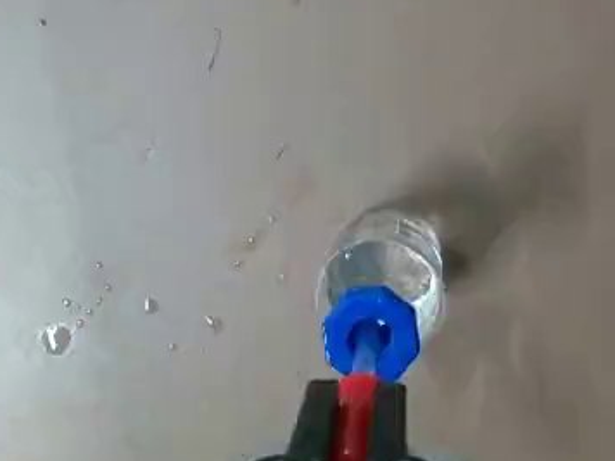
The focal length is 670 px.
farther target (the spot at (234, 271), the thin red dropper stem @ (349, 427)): The spot at (234, 271).
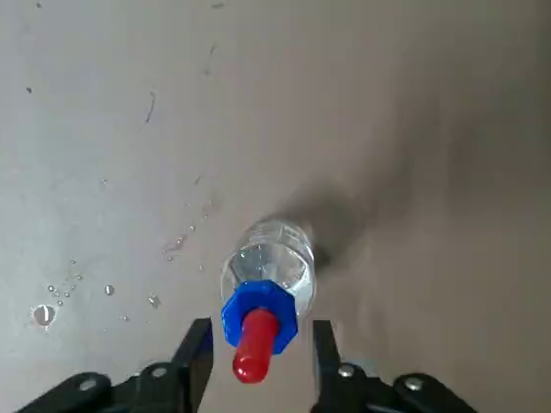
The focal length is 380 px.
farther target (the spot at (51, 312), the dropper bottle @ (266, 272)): The spot at (51, 312).
